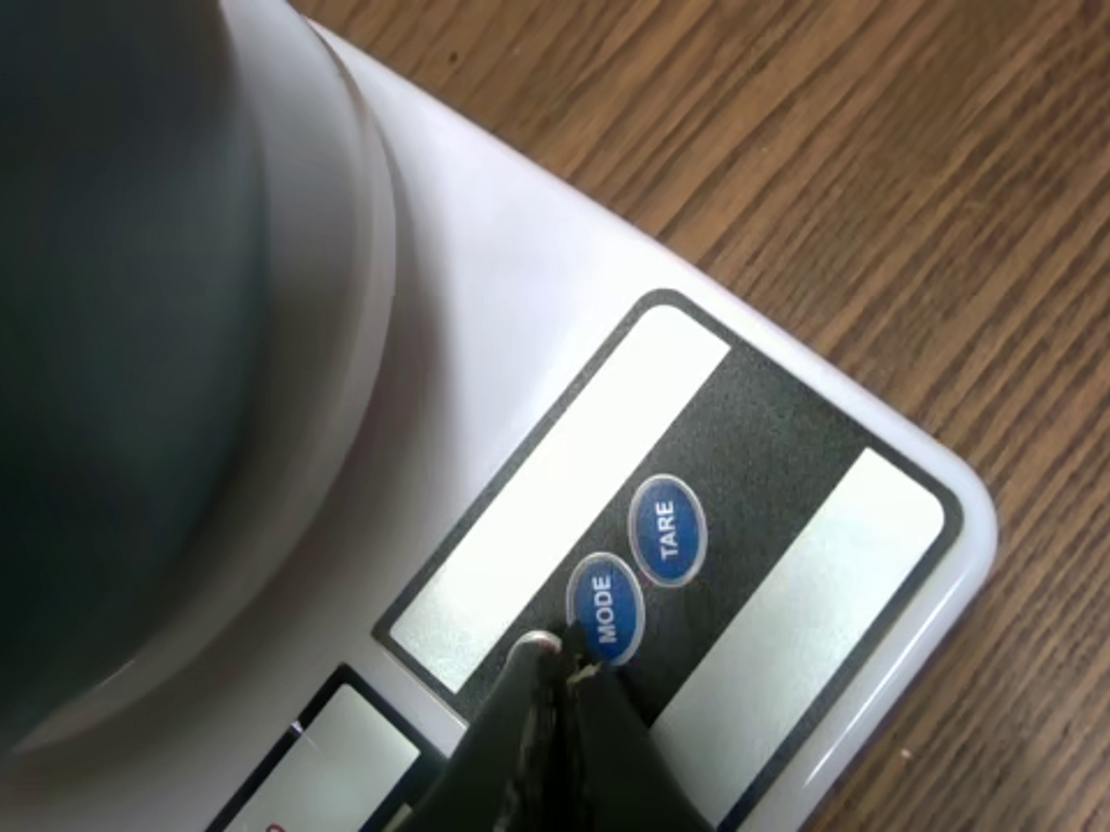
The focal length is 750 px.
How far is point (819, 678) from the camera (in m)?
0.102
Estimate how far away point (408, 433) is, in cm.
11.5
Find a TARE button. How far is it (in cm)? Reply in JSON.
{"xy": [667, 516], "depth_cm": 10.8}
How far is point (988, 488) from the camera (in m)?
0.117
